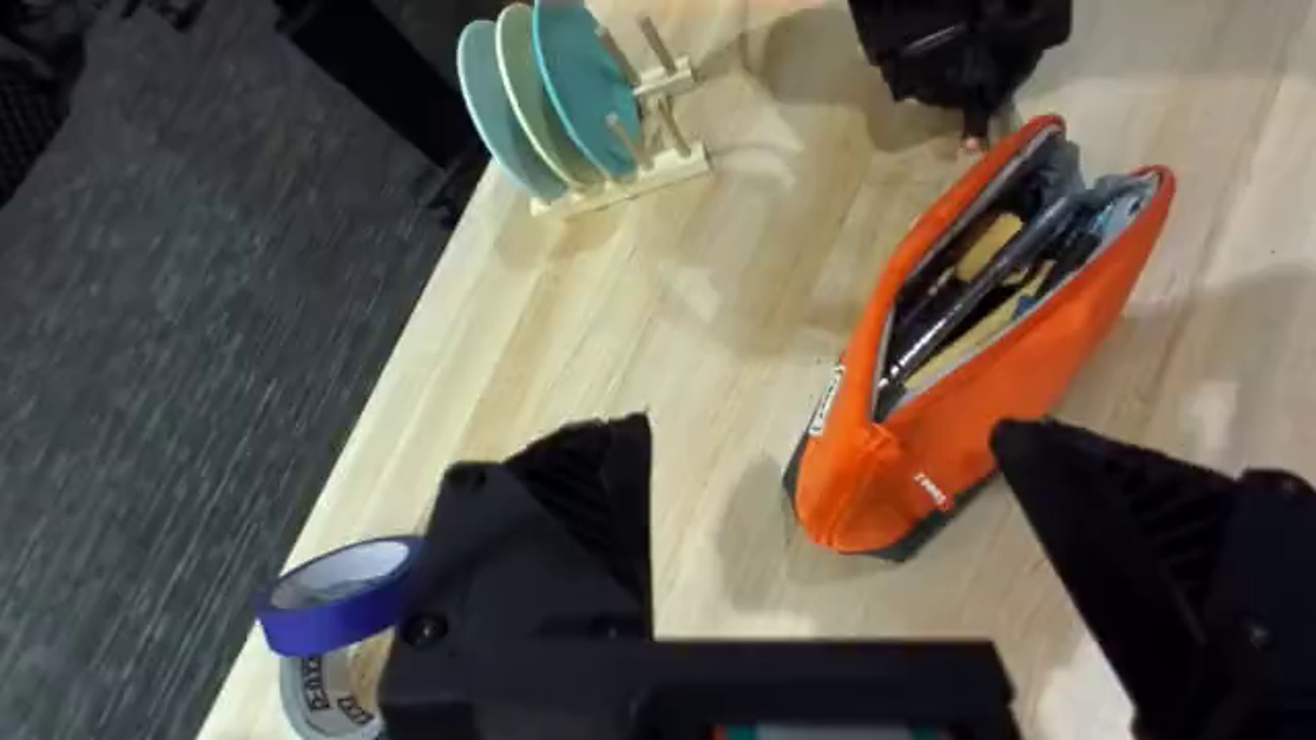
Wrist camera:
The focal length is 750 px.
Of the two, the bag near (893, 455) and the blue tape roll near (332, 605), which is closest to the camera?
the bag
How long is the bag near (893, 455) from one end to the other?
22.3 cm
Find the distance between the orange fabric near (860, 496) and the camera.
32.7 cm
